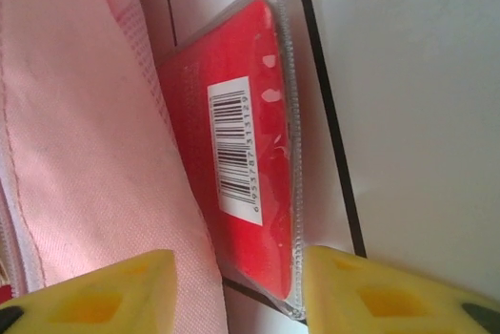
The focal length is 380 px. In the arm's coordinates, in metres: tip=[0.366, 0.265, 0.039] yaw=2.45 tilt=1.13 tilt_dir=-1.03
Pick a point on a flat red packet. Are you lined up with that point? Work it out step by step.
Flat red packet: at (247, 172)
Going straight down, the gripper lands at: (287, 254)
Error right in the image: about -0.015 m
Error up in the image: about 0.019 m
Image right, in the arm's axes = (cos(yaw), sin(yaw)) = (cos(2.45), sin(2.45)) = (-0.770, 0.638)
Image up, in the arm's axes = (-sin(yaw), cos(yaw)) = (-0.638, -0.770)
Move = error right * image right + error up * image up = -0.015 * (-0.770, 0.638) + 0.019 * (-0.638, -0.770) = (-0.001, -0.024) m
Target = tip + move = (0.366, 0.265) + (-0.001, -0.024) = (0.365, 0.241) m
Distance to move = sqrt((-0.001)^2 + (-0.024)^2) = 0.024 m
Lined up (within 0.02 m)? 0.024 >= 0.02, so no
